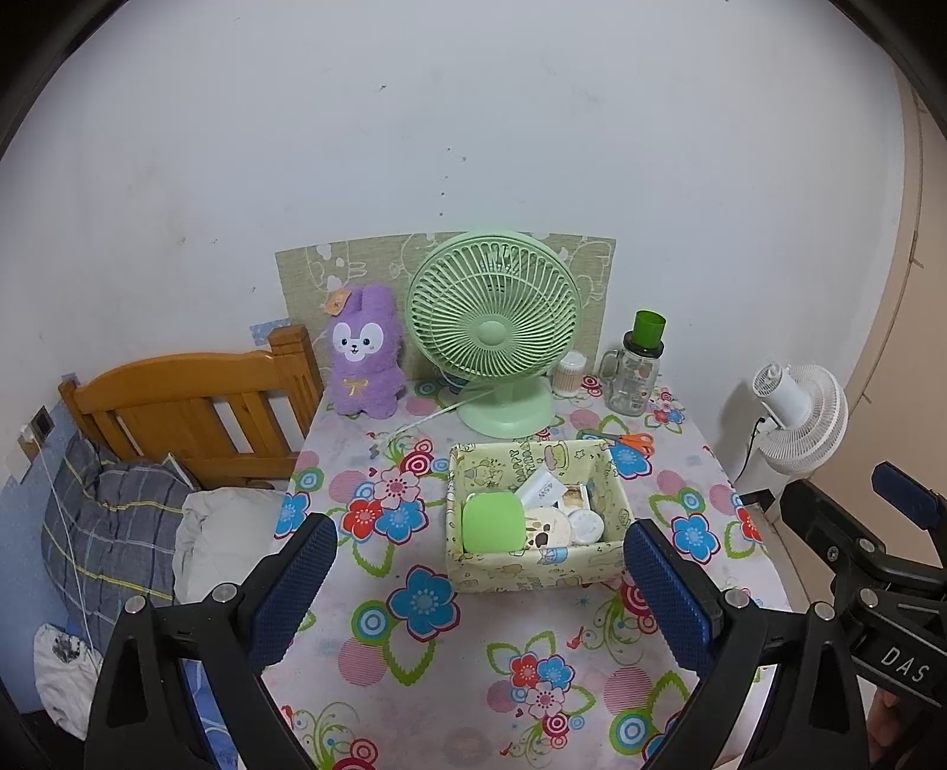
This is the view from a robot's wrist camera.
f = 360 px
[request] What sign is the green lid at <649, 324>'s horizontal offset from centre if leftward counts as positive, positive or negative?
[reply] Negative.
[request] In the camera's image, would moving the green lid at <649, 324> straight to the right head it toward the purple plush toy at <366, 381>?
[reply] No.
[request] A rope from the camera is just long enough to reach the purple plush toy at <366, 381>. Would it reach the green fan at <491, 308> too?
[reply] Yes.
